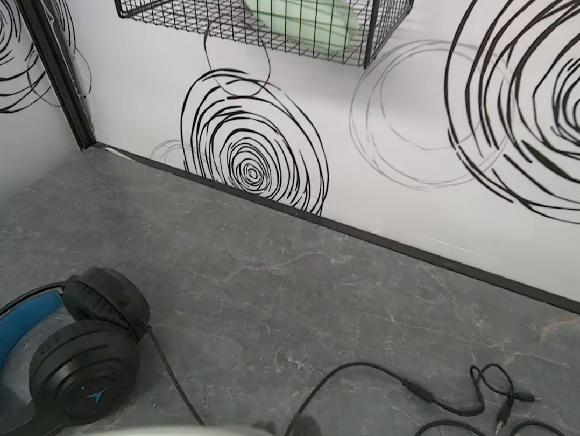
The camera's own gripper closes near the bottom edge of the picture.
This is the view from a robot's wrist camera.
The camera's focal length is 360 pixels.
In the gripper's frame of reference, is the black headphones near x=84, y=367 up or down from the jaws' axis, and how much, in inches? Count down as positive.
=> 6.9
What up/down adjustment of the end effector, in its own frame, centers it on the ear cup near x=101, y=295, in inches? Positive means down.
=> 5.8
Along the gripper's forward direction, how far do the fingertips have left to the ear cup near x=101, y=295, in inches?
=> 10.3
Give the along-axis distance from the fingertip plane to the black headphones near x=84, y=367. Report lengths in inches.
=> 7.5
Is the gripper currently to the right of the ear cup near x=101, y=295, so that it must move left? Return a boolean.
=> True
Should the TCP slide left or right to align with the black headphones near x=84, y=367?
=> left
